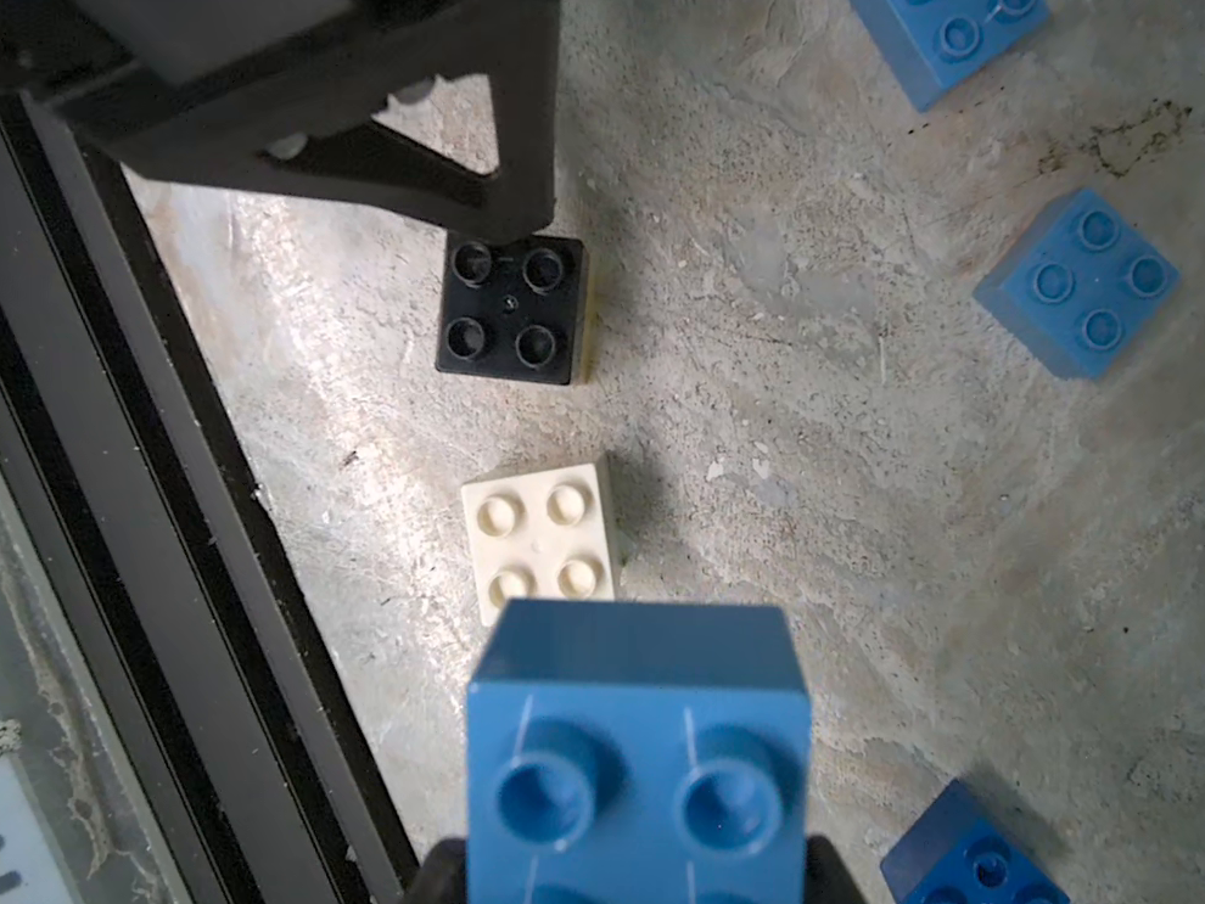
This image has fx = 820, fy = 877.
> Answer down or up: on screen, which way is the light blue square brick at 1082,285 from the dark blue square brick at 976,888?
up
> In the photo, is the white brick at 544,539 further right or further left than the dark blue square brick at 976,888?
left
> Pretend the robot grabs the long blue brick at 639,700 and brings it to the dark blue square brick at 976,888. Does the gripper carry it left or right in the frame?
right
